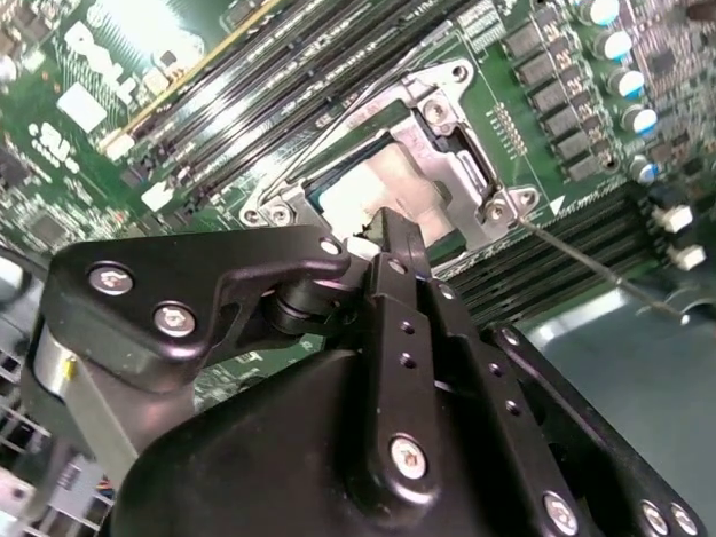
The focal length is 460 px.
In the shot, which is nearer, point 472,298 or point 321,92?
point 321,92

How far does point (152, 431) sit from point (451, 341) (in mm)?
65

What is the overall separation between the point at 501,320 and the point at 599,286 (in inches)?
1.78

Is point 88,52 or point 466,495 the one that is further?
point 88,52

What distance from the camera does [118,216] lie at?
18.5 cm

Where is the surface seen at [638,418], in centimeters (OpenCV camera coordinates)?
(10.1, 5.4, 16.2)

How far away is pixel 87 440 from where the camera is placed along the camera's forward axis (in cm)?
7.2

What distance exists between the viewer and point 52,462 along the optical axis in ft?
0.569

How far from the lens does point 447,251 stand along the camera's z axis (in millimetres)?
189

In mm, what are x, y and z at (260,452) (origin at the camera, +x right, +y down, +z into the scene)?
(-14, 26, 63)

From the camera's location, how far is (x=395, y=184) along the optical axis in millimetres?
168

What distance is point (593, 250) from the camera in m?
0.189

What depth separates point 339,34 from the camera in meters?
0.146

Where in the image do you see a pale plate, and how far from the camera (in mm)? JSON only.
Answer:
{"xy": [395, 184], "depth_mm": 168}

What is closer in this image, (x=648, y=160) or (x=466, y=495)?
(x=466, y=495)

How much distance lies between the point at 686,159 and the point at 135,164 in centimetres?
20.2

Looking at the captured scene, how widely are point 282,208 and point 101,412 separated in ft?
0.385

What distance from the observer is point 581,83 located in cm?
15.6
